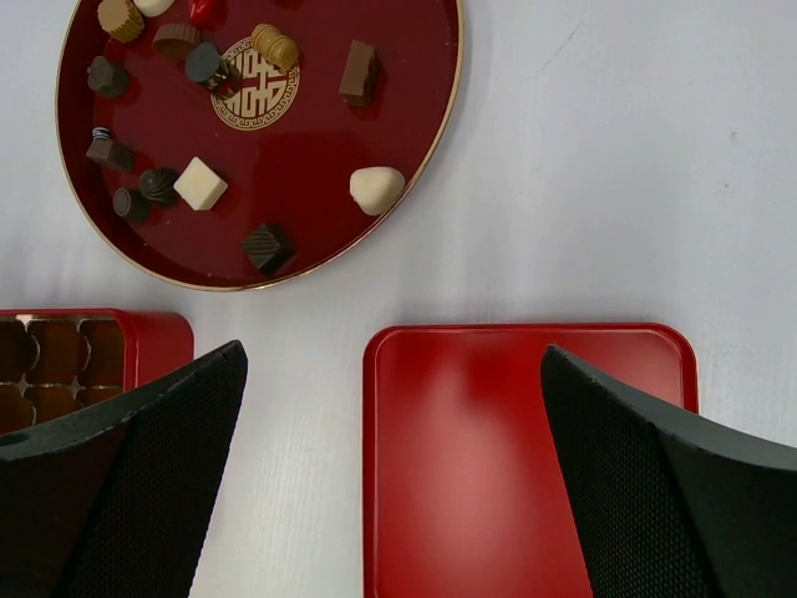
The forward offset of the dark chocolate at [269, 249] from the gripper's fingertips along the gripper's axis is 5.6 inches.
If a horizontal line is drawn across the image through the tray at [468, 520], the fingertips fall above it.
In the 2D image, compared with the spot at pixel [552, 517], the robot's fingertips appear higher.
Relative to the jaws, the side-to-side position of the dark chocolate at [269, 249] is 3.2 inches to the left.
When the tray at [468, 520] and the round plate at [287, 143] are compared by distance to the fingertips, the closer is the tray.
